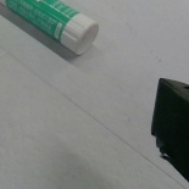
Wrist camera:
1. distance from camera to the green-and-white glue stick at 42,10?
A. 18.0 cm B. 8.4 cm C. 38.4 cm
A
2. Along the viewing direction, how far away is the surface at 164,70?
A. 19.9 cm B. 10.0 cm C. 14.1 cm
A
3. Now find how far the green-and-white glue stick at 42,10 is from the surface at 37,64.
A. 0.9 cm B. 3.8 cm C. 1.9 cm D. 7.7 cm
B
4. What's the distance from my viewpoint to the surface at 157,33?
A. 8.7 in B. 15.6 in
A
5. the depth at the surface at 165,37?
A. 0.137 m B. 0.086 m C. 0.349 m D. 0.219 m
D
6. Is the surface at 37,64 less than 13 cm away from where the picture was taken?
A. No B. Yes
A
